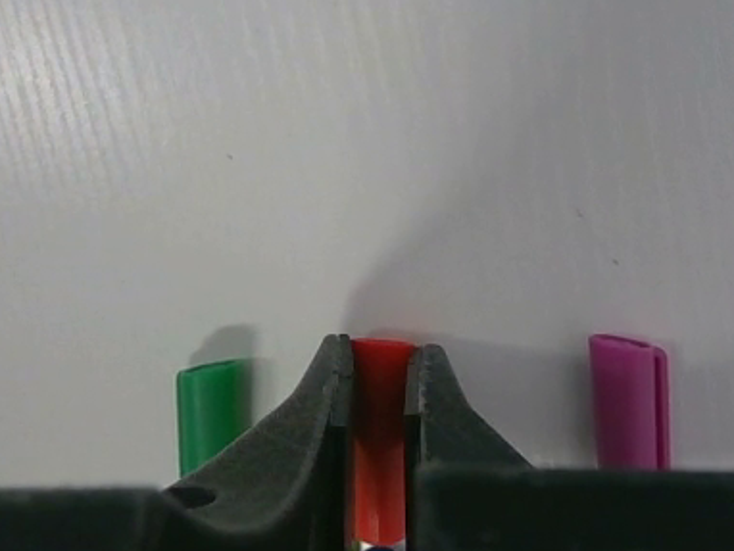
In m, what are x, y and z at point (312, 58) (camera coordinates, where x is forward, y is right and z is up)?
(0.146, -0.010, 0.042)

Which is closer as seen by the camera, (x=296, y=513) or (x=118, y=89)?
(x=296, y=513)

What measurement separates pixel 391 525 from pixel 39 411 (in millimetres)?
84

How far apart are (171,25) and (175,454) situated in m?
0.09

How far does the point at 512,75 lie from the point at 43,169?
9.9cm

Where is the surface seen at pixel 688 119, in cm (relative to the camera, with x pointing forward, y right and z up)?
(13.3, 5.8, 2.8)

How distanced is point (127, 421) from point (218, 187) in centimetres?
5.6

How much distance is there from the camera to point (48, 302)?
0.17 meters

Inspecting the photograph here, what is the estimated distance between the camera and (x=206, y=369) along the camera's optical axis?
0.15 metres

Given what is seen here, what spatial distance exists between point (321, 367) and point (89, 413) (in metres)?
0.07

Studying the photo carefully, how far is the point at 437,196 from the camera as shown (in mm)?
146

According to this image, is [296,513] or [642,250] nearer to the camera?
[296,513]

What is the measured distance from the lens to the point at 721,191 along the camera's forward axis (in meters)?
0.13

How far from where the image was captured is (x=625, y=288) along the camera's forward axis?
140mm

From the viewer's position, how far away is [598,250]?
14.0 cm

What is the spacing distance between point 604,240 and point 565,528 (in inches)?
4.53

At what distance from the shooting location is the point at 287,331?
0.516 ft

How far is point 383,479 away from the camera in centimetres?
14.7

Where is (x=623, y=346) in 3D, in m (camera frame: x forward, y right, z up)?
(0.135, 0.047, -0.013)

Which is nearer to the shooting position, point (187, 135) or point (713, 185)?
point (713, 185)

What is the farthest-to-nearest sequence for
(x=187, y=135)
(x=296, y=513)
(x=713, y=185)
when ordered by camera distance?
(x=187, y=135) → (x=713, y=185) → (x=296, y=513)

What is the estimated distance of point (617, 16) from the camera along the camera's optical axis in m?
0.13

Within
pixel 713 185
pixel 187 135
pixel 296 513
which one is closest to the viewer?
pixel 296 513
